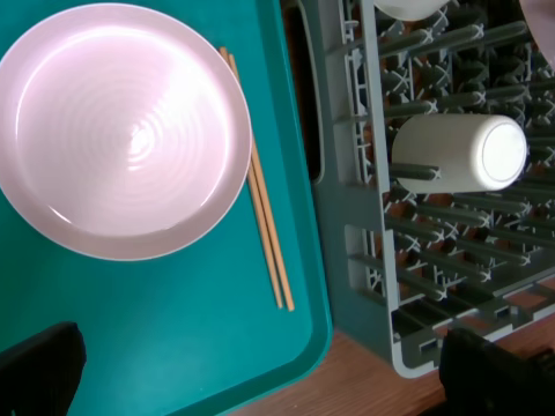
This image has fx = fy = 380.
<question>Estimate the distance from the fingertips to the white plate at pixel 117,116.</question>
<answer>roughly 244 millimeters</answer>
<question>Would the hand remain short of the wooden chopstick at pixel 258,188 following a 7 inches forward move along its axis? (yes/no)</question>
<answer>yes</answer>
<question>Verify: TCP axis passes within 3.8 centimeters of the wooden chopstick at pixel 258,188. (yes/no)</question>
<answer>no</answer>
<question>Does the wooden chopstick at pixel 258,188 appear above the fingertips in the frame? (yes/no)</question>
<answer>yes</answer>
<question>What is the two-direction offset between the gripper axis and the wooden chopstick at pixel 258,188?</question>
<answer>left: 5 millimeters, down: 59 millimeters</answer>
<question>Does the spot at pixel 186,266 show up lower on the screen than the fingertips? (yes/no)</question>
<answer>no</answer>
